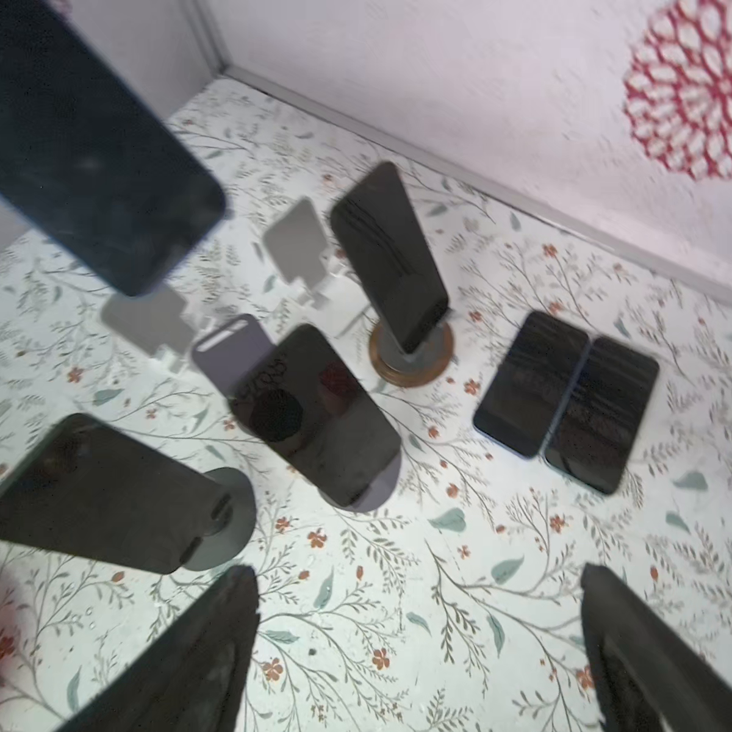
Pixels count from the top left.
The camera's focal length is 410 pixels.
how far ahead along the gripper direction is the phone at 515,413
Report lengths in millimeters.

275

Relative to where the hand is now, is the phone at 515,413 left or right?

right

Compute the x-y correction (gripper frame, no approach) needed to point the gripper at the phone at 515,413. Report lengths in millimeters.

99 to the right, then 144 down

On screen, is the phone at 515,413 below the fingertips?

no

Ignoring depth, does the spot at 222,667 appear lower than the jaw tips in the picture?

yes

